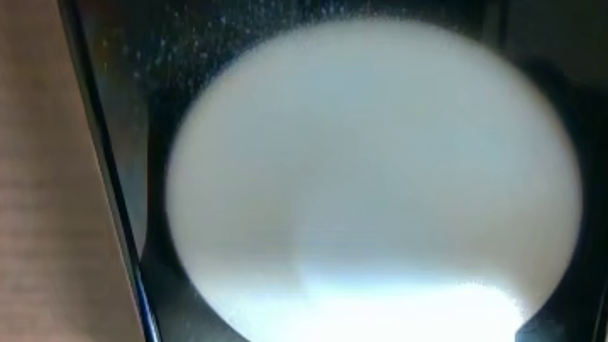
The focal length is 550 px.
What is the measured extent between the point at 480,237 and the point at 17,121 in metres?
0.068

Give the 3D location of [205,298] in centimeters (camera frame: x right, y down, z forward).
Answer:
(-1.5, 2.0, 8.8)

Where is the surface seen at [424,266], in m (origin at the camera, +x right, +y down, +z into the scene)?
(0.018, 0.014, 0.080)

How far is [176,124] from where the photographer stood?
0.078 meters

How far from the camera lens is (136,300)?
0.091 meters

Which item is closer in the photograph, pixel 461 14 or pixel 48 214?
pixel 461 14

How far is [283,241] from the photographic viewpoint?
0.268ft

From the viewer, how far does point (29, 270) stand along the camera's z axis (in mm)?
94

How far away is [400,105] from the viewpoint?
73mm

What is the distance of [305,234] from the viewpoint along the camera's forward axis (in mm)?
81

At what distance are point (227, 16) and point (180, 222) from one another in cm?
3.1

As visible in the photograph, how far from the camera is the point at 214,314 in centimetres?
8.9

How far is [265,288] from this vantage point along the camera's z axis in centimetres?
8.5

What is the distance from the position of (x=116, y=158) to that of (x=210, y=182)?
1.4cm

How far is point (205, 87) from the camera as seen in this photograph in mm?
76

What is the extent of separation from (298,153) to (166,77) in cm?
2.0

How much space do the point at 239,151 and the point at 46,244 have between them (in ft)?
0.122

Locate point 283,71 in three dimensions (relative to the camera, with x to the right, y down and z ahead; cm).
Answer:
(-0.2, -1.3, 7.3)

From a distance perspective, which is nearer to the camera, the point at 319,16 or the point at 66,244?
the point at 319,16

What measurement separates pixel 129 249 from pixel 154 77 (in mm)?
28
